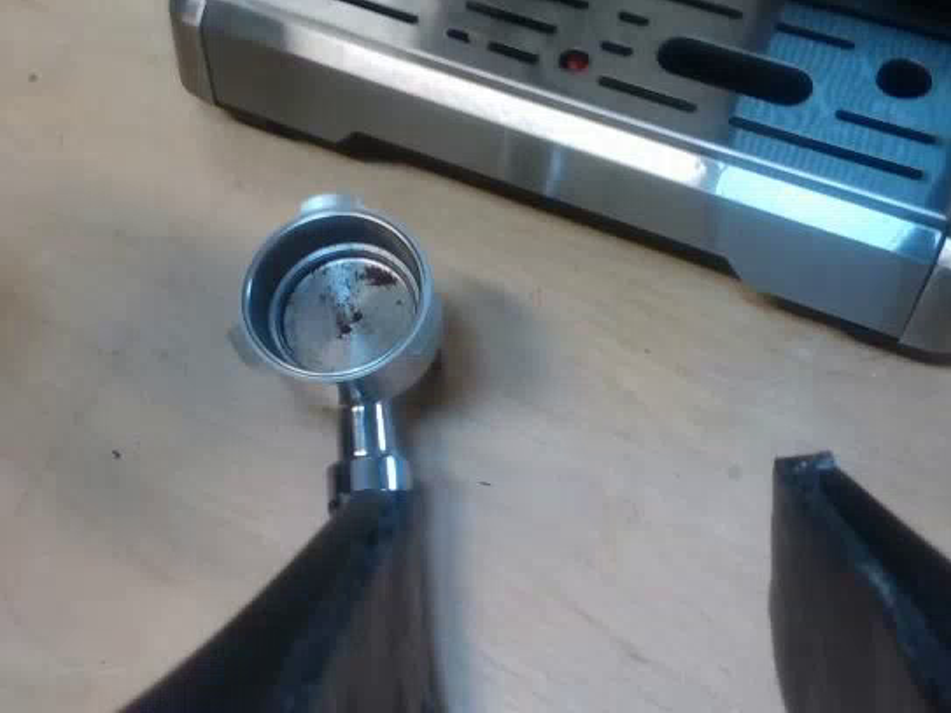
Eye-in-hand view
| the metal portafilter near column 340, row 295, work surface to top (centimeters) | 6.9 |
